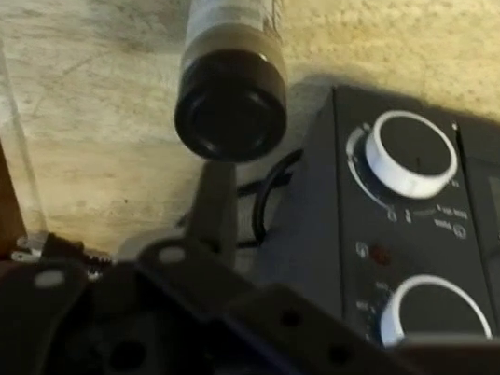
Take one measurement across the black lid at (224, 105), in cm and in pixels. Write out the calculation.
True size ≈ 4.1 cm
Endpoints: (176, 105), (284, 105)
Apparent size = 284 - 176 = 108 px
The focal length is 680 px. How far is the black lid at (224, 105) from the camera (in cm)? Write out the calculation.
Depth = focal length · true size / apparent size = 680 · 4.1 / 108 = 25.8 cm
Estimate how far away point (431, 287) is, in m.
0.266
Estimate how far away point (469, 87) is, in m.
0.380
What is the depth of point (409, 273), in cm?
28.1
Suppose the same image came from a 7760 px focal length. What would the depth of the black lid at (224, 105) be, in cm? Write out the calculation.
Depth = focal length · true size / apparent size = 7760 · 4.1 / 108 = 294.6 cm
